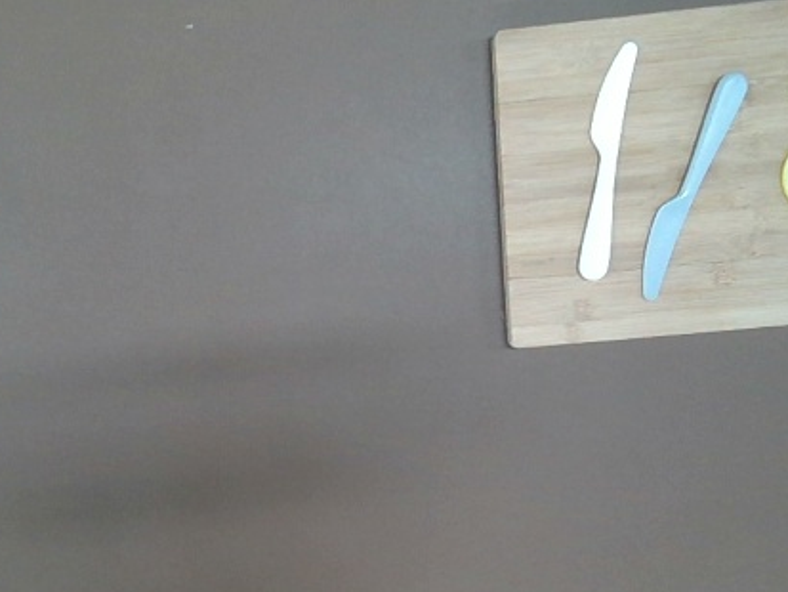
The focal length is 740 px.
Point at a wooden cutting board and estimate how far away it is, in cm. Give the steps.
Location: (754, 260)
Opposite edges: (715, 7), (742, 327)
Apparent span = sqrt((742 - 715)**2 + (327 - 7)**2) = 321 px
Actual span ~ 23.8 cm
Distance = focal length * actual span / apparent span = 740 * 23.8 / 321 = 54.9 cm
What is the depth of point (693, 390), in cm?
60.0
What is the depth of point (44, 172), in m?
0.59
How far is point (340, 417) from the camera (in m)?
0.62
